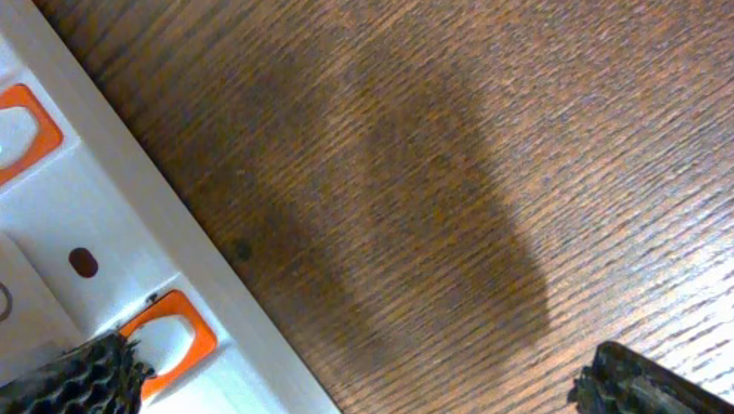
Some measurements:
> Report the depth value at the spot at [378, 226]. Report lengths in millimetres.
116 mm
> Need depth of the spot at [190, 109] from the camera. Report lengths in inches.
4.6 in
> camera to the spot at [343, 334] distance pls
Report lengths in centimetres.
12.3 cm
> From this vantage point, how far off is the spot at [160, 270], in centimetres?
10.2 cm
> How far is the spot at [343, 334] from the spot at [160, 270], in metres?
0.047 m
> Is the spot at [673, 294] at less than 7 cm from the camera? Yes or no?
no
